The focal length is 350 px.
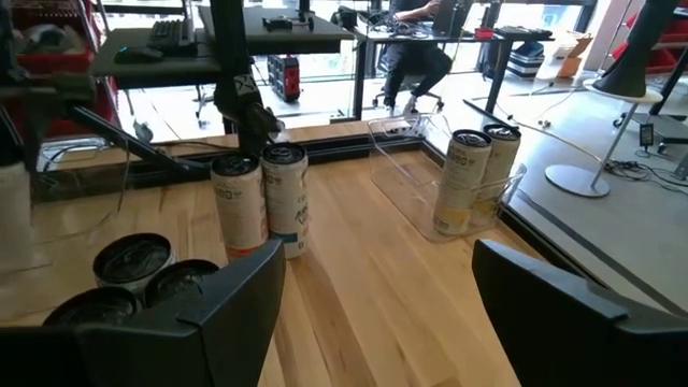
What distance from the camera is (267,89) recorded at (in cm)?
353.1

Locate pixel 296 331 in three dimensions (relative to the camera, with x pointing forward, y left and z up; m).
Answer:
(0.400, 0.063, -0.159)

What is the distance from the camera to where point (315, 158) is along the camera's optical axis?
72.0cm

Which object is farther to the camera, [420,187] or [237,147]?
[237,147]

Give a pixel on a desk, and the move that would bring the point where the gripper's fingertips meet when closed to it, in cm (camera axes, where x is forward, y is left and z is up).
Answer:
(430, 39), offset (230.9, -54.4, 108.8)

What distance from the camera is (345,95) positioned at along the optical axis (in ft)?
11.513

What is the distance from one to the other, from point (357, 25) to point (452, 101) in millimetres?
1450

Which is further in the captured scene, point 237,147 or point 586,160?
point 586,160

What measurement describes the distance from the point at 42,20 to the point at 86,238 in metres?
1.953

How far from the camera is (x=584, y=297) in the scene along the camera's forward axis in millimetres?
68

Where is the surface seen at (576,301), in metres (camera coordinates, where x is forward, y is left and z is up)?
(0.066, -0.043, -0.021)

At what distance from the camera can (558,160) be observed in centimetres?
273.2

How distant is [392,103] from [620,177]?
1.826m

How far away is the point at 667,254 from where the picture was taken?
6.200 ft

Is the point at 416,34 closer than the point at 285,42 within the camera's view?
No

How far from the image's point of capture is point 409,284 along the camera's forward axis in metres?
0.469

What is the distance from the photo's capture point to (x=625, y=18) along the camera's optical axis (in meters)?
4.233

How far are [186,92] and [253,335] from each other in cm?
366.4
